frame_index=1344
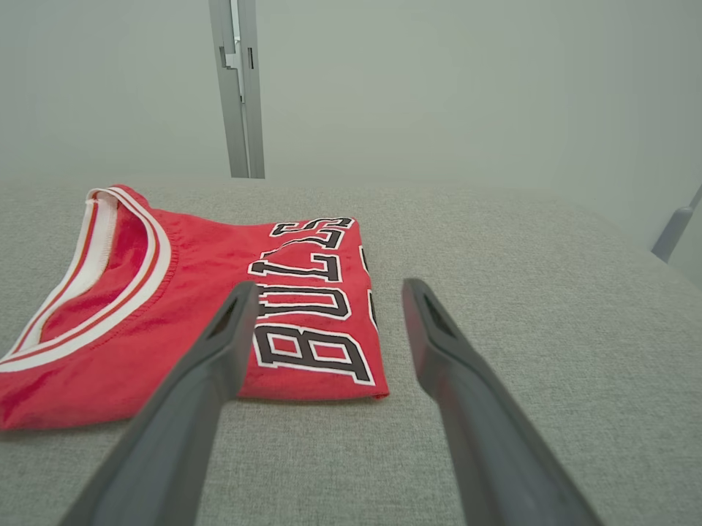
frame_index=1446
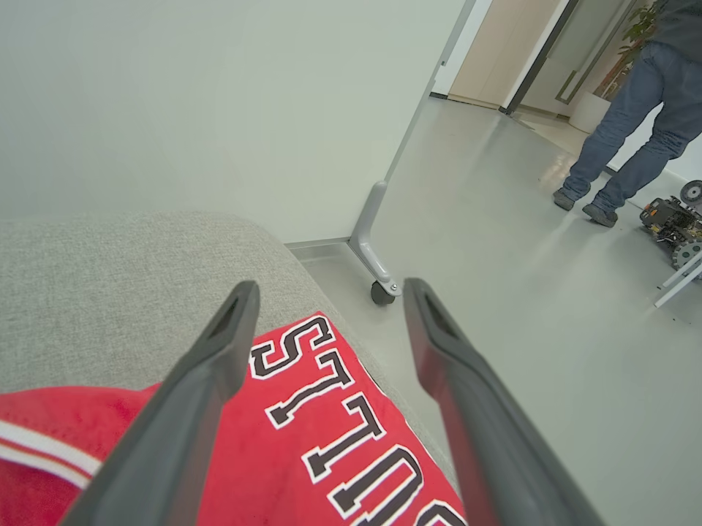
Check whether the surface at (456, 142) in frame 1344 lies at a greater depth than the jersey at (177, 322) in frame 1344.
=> Yes.
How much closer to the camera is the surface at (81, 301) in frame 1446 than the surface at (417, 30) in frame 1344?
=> 0.439 m.
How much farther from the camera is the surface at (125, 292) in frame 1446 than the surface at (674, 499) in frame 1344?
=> 0.042 m.
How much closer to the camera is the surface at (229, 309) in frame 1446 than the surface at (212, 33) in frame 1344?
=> 0.539 m.
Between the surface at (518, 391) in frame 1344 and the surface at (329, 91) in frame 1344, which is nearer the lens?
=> The surface at (518, 391) in frame 1344.
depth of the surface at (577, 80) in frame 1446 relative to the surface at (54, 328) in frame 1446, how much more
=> Approximately 3.357 m.
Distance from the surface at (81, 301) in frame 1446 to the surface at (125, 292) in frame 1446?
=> Approximately 0.026 m.
